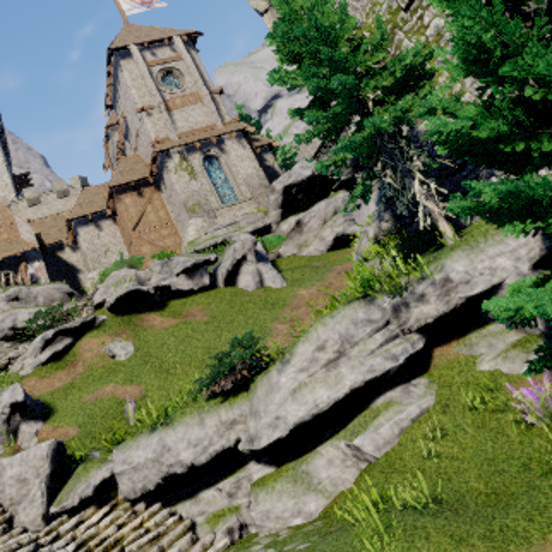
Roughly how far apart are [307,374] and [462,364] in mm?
2697

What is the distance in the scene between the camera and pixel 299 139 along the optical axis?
14.7 m

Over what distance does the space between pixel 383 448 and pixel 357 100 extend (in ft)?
32.2

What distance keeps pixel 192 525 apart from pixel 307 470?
3039 mm

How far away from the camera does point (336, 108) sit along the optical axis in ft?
47.0

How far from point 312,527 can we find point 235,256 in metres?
15.4

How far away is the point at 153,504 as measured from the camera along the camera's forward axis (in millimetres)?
12491

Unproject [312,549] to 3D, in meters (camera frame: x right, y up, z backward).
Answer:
(0.41, -3.65, -8.16)

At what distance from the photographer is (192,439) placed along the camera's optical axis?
11.7m

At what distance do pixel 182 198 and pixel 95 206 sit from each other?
8.35 meters

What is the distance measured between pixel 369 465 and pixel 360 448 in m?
0.32

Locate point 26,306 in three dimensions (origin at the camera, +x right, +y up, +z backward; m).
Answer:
(-12.76, -1.51, -26.68)

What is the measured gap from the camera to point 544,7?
595 centimetres

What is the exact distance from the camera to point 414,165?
15.3 m

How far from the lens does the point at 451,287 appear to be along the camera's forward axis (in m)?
10.7

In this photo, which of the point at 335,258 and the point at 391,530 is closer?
the point at 391,530

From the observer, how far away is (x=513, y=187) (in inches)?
222

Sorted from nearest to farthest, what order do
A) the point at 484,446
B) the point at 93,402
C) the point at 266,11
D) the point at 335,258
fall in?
the point at 484,446 → the point at 93,402 → the point at 266,11 → the point at 335,258

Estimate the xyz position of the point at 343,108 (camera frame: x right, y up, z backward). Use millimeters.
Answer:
(1742, 4530, -14736)

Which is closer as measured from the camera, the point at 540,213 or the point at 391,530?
the point at 540,213

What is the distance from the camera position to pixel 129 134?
3946 cm

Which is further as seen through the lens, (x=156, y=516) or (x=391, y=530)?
(x=156, y=516)

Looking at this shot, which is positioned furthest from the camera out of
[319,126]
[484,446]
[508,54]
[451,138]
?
[319,126]
